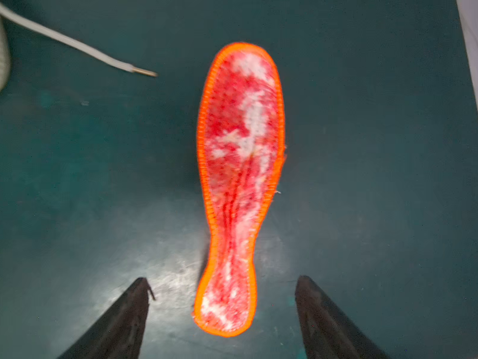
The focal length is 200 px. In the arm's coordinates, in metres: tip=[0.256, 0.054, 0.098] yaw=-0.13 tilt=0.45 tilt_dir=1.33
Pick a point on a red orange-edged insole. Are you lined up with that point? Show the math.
Red orange-edged insole: pixel (242, 115)
Going straight down, the gripper lands at: (210, 239)
Error right in the picture ≈ 0.026 m
Error up in the picture ≈ 0.100 m
Picture right, in the arm's axes = (cos(yaw), sin(yaw)) = (cos(-0.13), sin(-0.13)) = (0.992, -0.130)
Picture up, in the arm's axes = (-sin(yaw), cos(yaw)) = (0.130, 0.992)
Move = error right × picture right + error up × picture up = 0.026 × (0.992, -0.130) + 0.100 × (0.130, 0.992) = (0.039, 0.096) m
New position = tip + move = (0.256, 0.054) + (0.039, 0.096) = (0.295, 0.150) m
Length of the move = √(0.039² + 0.096²) = 0.104 m
Lined up (within 0.02 m)? 0.104 ≥ 0.02, so no
